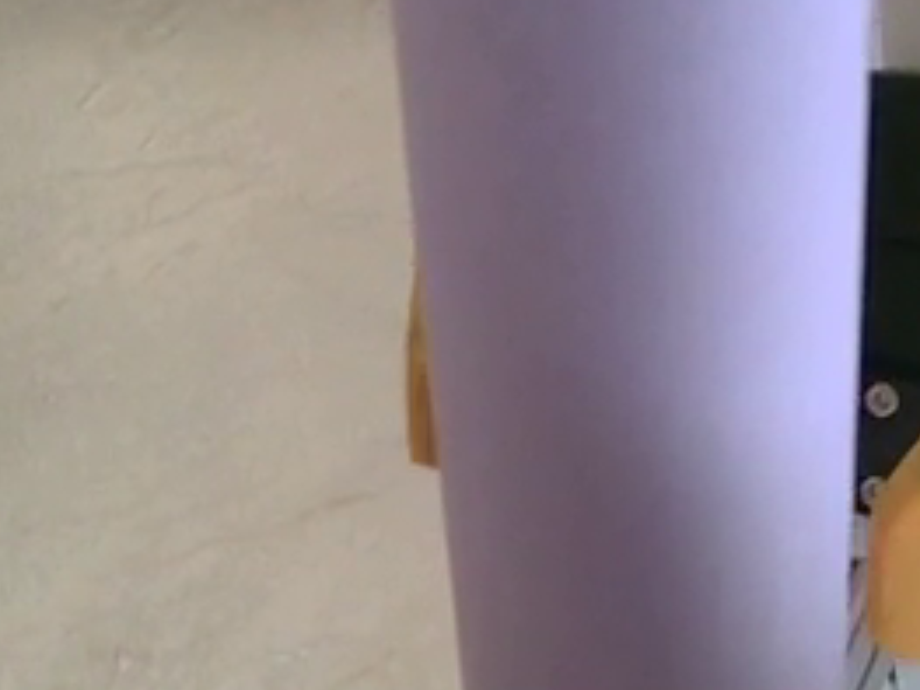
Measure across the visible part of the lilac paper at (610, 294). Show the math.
Real span ≈ 1.6 cm
Edges: (428, 294), (855, 294)
Span in the image = 855 - 428 = 427 px
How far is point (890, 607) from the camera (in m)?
0.12
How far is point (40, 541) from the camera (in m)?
0.26
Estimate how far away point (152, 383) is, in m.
0.29
